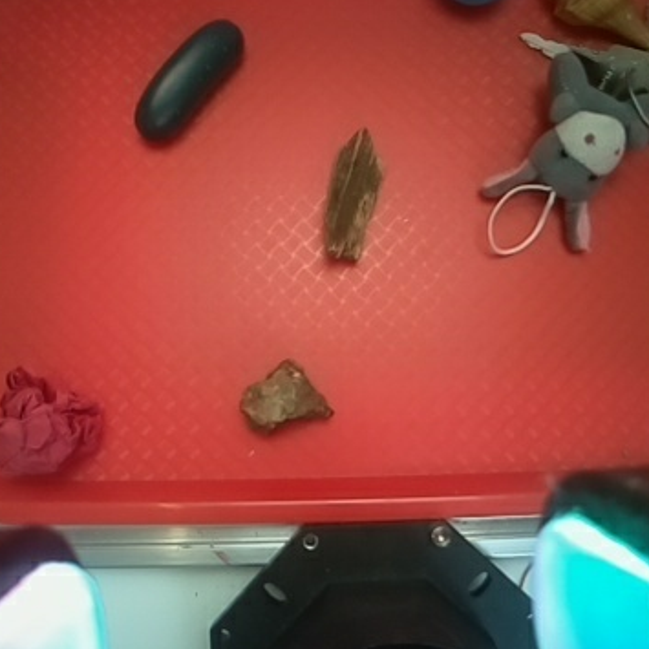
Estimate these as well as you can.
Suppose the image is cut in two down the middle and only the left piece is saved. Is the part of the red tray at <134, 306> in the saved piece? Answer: yes
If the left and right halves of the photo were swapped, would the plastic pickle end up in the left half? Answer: no
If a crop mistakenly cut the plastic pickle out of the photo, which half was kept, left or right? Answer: right
